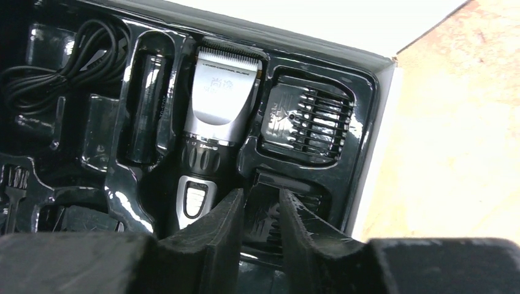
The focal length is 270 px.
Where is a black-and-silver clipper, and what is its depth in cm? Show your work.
Pixel: (226, 70)
Opposite edges: (183, 136), (239, 146)
Size in pixels = sqrt((239 - 183)**2 + (146 - 136)**2) = 57 px
Actual size ~ 3.6 cm
Depth = focal length * actual size / size in pixels = 270 * 3.6 / 57 = 17.1 cm
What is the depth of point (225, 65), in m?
0.167
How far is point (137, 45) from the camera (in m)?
0.156
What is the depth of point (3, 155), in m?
0.158
